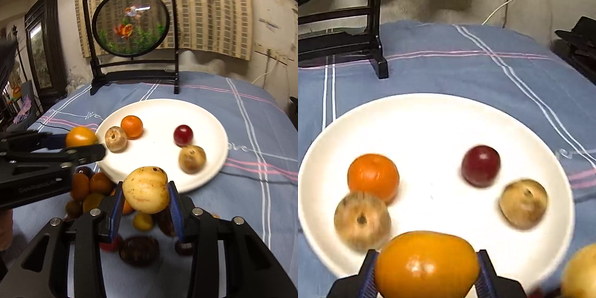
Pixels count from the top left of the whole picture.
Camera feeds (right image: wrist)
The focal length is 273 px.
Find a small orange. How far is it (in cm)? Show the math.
Location: (373, 176)
Edge pixels: (349, 166), (399, 184)
Apparent size = √((399 − 349)² + (184 − 166)²) = 53 px
Actual size ≈ 4.5 cm
Depth = focal length × actual size / apparent size = 273 × 4.5 / 53 = 23.2 cm
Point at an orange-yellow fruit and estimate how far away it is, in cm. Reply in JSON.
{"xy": [427, 271], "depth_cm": 9.3}
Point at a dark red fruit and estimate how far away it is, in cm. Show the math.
Location: (481, 166)
Edge pixels: (470, 185), (489, 147)
Apparent size = √((489 − 470)² + (185 − 147)²) = 42 px
Actual size ≈ 4.1 cm
Depth = focal length × actual size / apparent size = 273 × 4.1 / 42 = 26.6 cm
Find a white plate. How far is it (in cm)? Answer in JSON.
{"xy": [540, 259], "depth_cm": 20.2}
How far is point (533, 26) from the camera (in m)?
1.09
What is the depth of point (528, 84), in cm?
42.0
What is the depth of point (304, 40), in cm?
38.5
